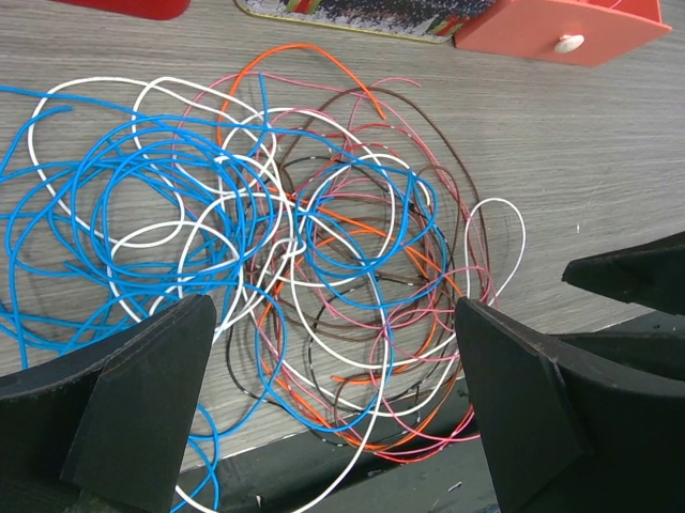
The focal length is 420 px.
> the spot at (105, 478) further from lens than the spot at (550, 57)
(yes/no)
no
> Estimate, in the real 3D scene, the distance from the spot at (150, 96) to the spot at (489, 492). Report lengths in inches. No need to be exact. Spell it out.
fourteen inches
> Distance of the spot at (414, 234) from camera < 8 inches? (yes/no)
no
> distance from camera to the spot at (544, 320)? Report lengths in inches. No need to be exact. Spell it out.
fourteen inches
